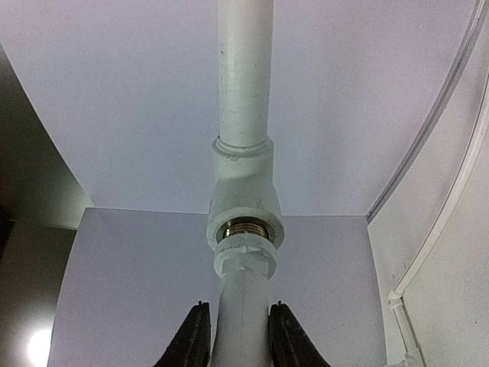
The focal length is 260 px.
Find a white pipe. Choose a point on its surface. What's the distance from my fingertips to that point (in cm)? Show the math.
Where the fingertips would meet: pixel (244, 315), depth ≈ 9.4 cm
White pipe: pixel (245, 19), depth ≈ 8.2 cm
Forward = object depth − fingertip depth = 8.2 − 9.4 = -1.2 cm
Right of the fingertips ≈ 0.0 cm
Down from the fingertips ≈ -11.0 cm
Straight-line distance = √(forward² + right² + down²) = √((-1.2)² + 0.0² + (-11.0)²) = 11.1 cm
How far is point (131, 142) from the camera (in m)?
0.594
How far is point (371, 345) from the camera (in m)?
0.571
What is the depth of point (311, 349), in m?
0.064
